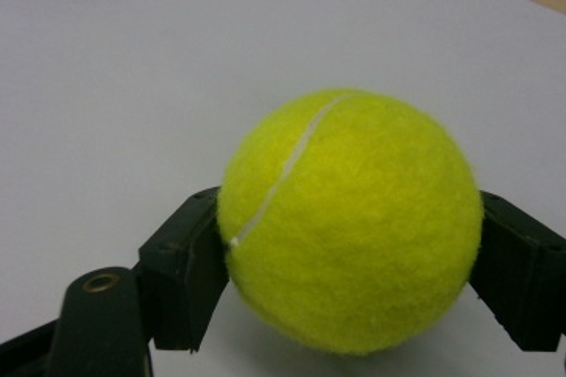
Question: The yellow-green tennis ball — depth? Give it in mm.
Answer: 64 mm

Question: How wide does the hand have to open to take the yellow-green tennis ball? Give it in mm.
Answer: 57 mm

